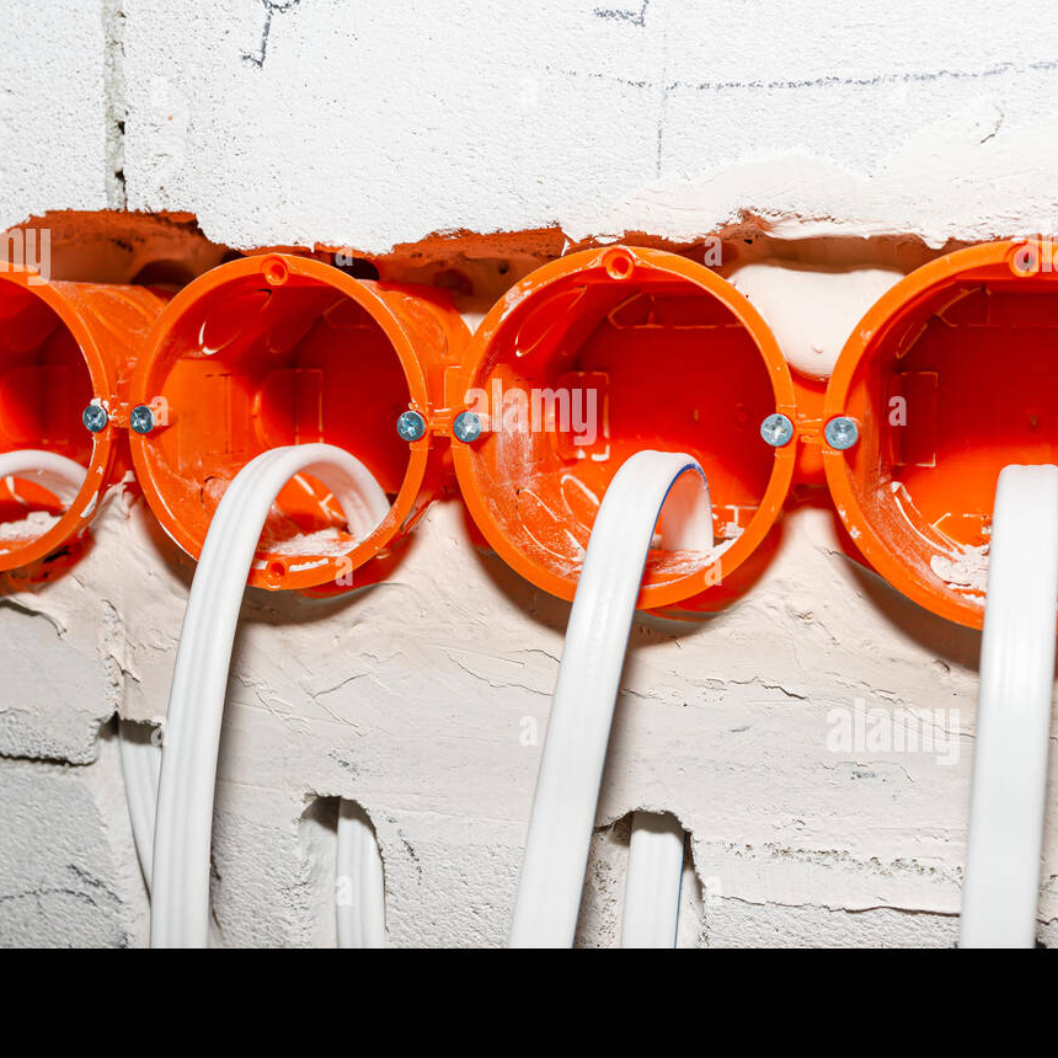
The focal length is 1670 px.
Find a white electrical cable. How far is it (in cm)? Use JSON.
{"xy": [210, 669], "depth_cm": 28.0}
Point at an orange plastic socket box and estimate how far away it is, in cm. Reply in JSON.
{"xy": [1027, 406], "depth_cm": 28.7}
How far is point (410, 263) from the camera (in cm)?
30.9
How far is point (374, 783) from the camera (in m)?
0.313
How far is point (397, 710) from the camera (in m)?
0.310
